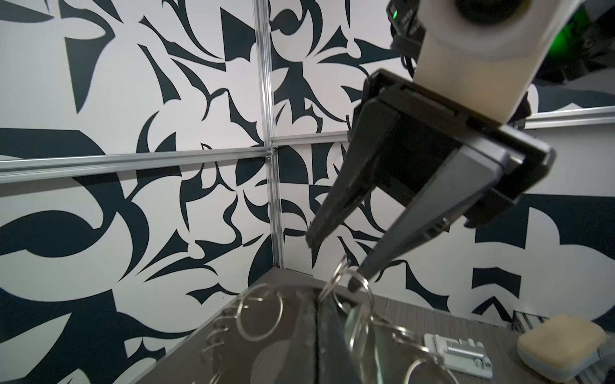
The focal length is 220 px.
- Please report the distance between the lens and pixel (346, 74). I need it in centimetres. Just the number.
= 64.2
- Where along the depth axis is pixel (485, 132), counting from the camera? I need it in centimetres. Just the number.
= 11.2
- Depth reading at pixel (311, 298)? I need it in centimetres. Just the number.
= 8.5
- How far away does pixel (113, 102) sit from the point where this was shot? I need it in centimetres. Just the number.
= 41.1
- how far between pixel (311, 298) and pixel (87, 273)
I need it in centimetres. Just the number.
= 52.6
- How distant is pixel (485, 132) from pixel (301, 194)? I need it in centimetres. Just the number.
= 68.7
